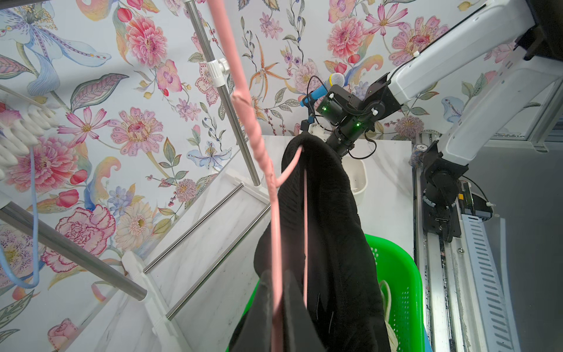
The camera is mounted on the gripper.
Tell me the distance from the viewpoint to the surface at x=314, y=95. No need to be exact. 68 centimetres
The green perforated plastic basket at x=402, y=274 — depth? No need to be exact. 35 centimetres
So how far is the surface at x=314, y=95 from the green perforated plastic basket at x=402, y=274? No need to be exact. 54 centimetres
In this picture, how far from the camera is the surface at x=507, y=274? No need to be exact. 38 centimetres
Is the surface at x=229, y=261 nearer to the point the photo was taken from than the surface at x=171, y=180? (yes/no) yes
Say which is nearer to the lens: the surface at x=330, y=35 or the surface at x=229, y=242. the surface at x=229, y=242
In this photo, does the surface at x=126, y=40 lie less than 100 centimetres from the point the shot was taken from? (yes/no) yes
